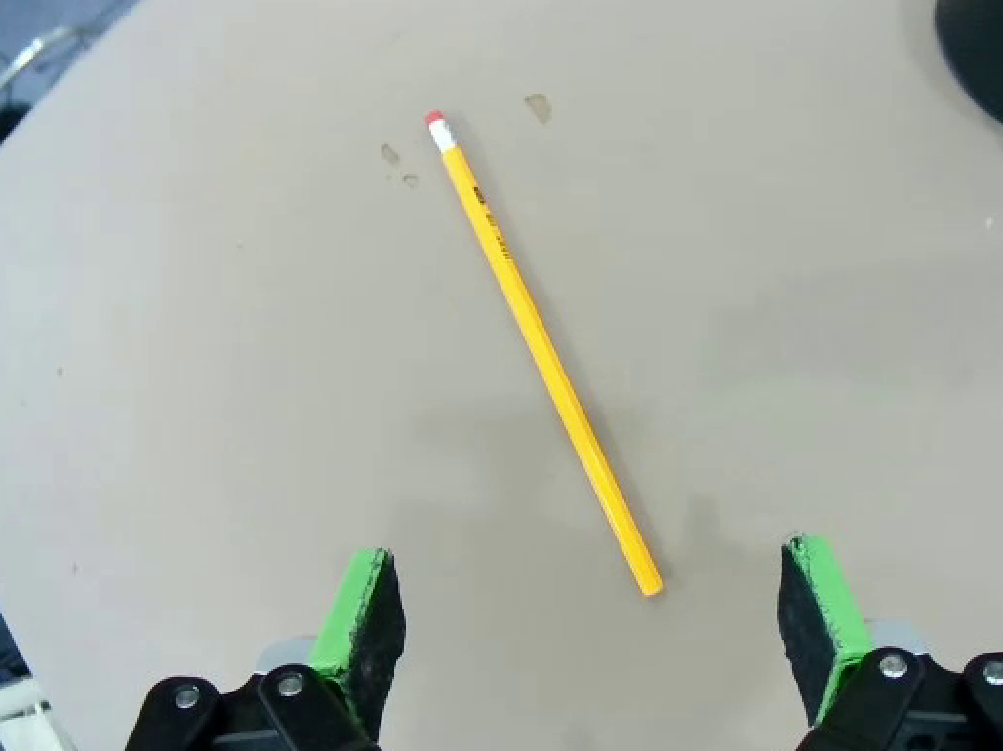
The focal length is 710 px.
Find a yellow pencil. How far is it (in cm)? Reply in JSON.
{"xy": [541, 348], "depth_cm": 23.8}
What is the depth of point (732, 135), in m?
0.237
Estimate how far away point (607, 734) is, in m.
0.235
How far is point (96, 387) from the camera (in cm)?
26.8
